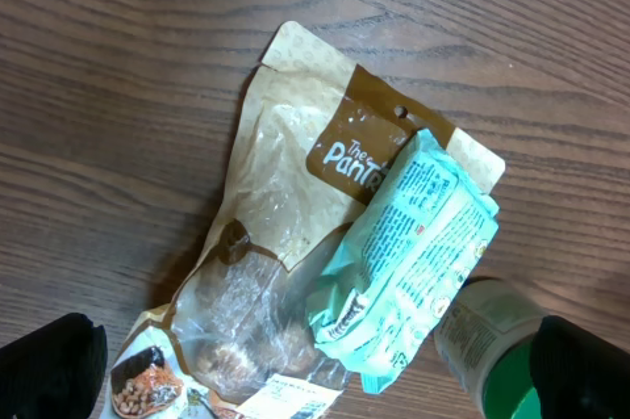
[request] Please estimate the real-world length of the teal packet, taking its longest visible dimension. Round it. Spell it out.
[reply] twelve centimetres
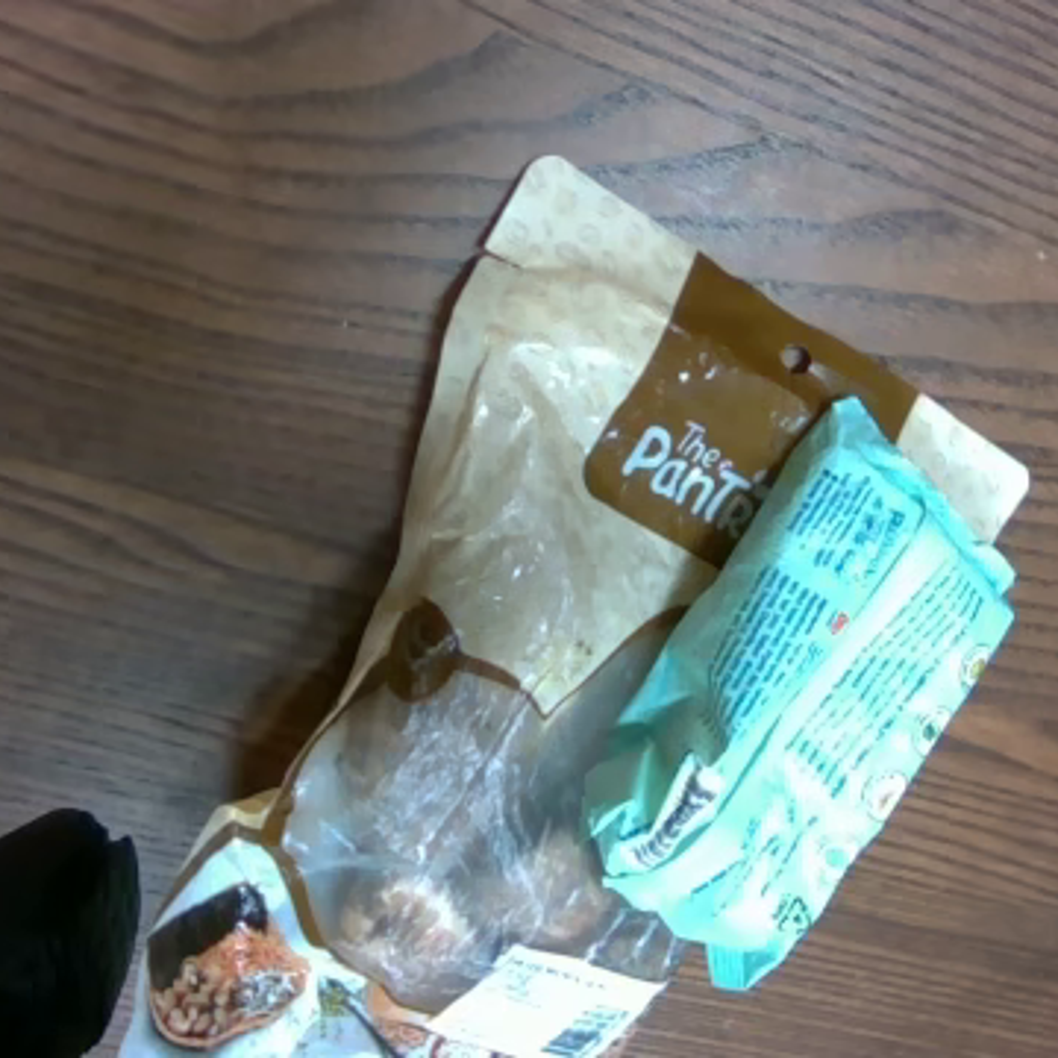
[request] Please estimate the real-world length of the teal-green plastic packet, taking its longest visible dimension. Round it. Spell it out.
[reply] twelve centimetres
